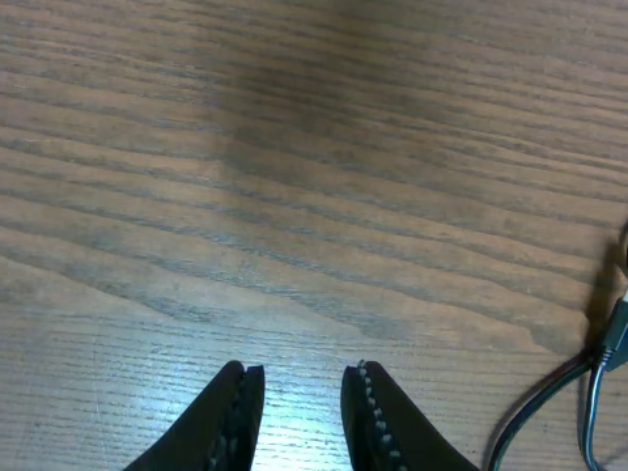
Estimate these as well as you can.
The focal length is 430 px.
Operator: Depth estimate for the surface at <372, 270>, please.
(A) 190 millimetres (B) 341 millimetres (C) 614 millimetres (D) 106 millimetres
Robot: (A) 190 millimetres
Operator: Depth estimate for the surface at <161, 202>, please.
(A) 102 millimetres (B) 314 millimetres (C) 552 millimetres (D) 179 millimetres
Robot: (D) 179 millimetres
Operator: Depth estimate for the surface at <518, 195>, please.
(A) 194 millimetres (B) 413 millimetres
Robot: (A) 194 millimetres
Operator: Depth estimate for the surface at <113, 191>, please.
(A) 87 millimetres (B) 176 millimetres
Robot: (B) 176 millimetres
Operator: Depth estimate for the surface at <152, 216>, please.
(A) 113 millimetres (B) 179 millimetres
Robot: (B) 179 millimetres
